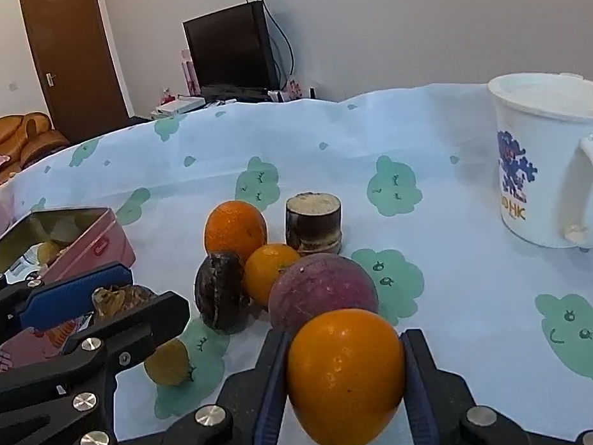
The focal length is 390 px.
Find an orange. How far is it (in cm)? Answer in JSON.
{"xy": [345, 360], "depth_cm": 9.9}
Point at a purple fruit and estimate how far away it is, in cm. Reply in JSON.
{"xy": [317, 285], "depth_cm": 16.8}
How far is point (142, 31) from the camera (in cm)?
270.6
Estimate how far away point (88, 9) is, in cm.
303.0
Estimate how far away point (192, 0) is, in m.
2.01
